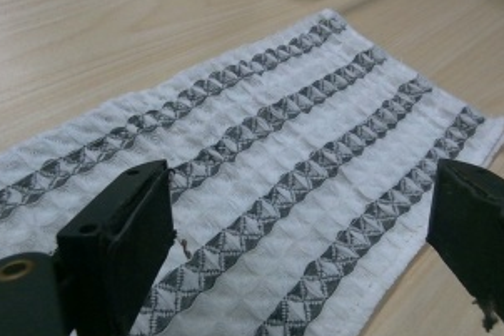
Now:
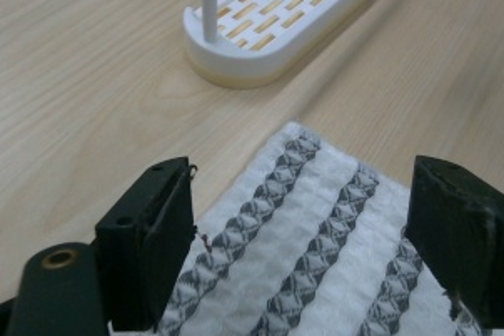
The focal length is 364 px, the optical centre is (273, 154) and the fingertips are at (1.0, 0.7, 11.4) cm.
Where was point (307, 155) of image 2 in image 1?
[335, 30]
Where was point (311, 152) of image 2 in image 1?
[338, 30]
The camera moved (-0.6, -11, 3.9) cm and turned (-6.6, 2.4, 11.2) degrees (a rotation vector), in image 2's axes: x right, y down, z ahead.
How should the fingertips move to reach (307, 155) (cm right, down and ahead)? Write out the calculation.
Match in image 1: (335, 30)
Lens distortion: small
Without the rotation = (335, 30) rotated by (6.6, -2.4, -11.2) degrees = (292, -27)
Parallax in y = -27 − 155 = -182 px
Pixels from centre = -27 − 154 = -181 px
Depth = (focal length × move down − pixels from centre × move ahead) / parallax = (364 × (-11) − (-181) × 3.9) / (-182) = (-4004 − (-705.9)) / (-182) = -3298.1 / (-182) = 18.1 cm
Right of the camera = (x − centre x) × depth / focal length = (307 − 273) × 18.1 / 364 = 1.7 cm
Down from the camera = (y − centre y) × depth / focal length = (155 − 154) × 18.1 / 364 = 0.0 cm
Offset = (right, down, depth) − fingertips = (1.7, 0.0, 18.1) − (1.0, 0.7, 11.4) = (0.7, -0.7, 6.7) cm
Between the fingers? no
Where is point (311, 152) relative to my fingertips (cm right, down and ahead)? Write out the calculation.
Match in image 1: (338, 30)
Lens distortion: small
Without the rotation = (338, 30) rotated by (6.6, -2.4, -11.2) degrees = (295, -27)
Parallax in y = -27 − 152 = -179 px
Pixels from centre = -27 − 154 = -181 px
Depth = (focal length × move down − pixels from centre × move ahead) / parallax = (364 × (-11) − (-181) × 3.9) / (-179) = (-4004 − (-705.9)) / (-179) = -3298.1 / (-179) = 18.4 cm
Right of the camera = (x − centre x) × depth / focal length = (311 − 273) × 18.4 / 364 = 1.9 cm
Down from the camera = (y − centre y) × depth / focal length = (152 − 154) × 18.4 / 364 = -0.1 cm
Offset = (right, down, depth) − fingertips = (1.9, -0.1, 18.4) − (1.0, 0.7, 11.4) = (0.9, -0.8, 7.0) cm
Between the fingers? no
